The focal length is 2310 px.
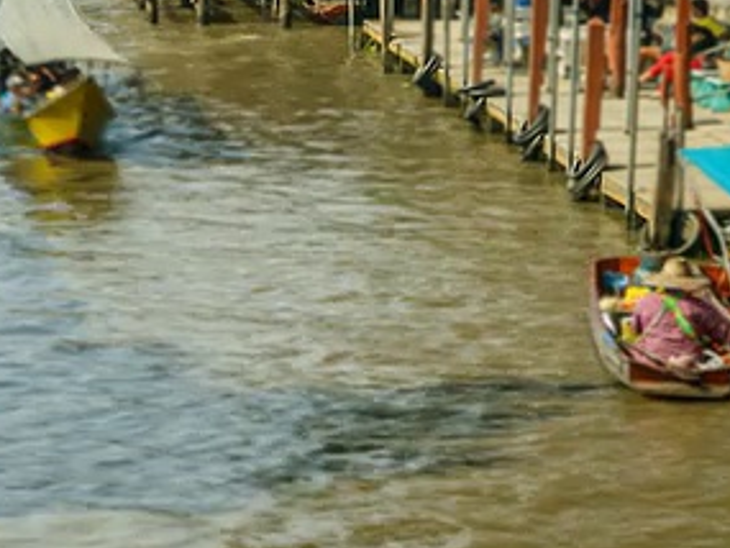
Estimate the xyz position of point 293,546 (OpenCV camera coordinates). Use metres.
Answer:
(-0.52, 2.00, 16.91)

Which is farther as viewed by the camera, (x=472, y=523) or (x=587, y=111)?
(x=587, y=111)

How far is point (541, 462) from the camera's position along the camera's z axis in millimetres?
18769

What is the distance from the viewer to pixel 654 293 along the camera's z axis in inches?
828

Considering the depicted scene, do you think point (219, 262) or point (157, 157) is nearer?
point (219, 262)

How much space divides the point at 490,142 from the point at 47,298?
1087cm

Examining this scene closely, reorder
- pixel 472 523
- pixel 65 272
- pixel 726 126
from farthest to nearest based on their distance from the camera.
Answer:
pixel 726 126 → pixel 65 272 → pixel 472 523

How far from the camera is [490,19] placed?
131 ft

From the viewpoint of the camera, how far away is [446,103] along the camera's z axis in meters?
36.8

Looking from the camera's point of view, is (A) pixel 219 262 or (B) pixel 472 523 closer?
(B) pixel 472 523

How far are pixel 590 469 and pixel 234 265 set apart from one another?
27.3ft

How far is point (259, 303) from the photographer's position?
24262mm

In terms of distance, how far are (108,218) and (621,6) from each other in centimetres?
790

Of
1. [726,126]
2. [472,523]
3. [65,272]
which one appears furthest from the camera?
[726,126]

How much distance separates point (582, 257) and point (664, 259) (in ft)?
11.7

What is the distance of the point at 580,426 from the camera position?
19654mm

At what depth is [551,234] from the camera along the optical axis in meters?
27.4

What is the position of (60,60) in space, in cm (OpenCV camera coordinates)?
(-441, -310, 3361)

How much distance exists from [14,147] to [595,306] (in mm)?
14229

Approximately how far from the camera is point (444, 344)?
22.6m

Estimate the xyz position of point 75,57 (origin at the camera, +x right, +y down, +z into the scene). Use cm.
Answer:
(-417, -312, 3345)

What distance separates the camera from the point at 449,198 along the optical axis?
29.9m

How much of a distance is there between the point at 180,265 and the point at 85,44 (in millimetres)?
9202
